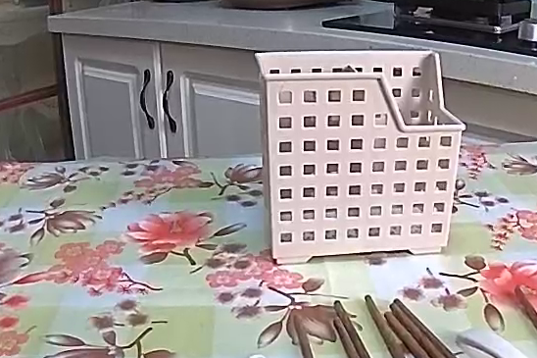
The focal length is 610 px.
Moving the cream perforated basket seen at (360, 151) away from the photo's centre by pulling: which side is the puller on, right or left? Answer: right
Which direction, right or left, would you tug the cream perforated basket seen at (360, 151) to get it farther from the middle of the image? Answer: right
